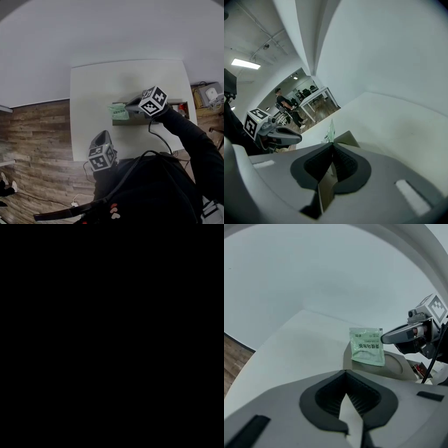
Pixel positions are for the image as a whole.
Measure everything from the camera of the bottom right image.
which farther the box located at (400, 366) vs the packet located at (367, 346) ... box
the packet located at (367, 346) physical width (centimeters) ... 7.9
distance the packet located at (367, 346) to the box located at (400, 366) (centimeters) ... 16.0
